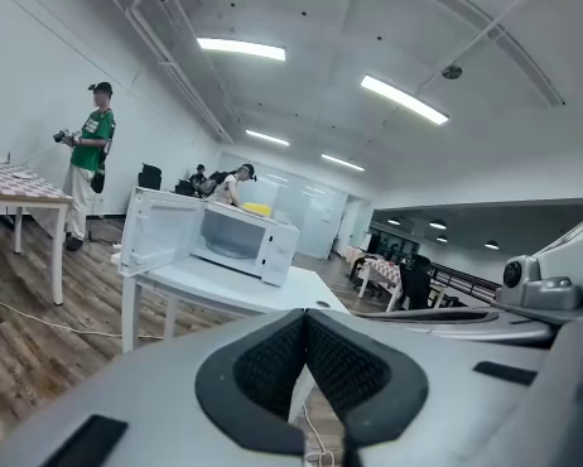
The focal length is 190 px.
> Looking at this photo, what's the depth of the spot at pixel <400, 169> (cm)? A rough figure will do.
459 centimeters
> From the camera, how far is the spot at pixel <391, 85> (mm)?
1635 millimeters
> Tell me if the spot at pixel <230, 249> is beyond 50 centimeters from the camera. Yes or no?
yes
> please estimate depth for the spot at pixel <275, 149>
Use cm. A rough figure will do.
559 centimeters
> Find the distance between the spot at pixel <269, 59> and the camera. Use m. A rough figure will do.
2.75 meters
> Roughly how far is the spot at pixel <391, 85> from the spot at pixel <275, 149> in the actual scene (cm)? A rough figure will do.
438 centimeters
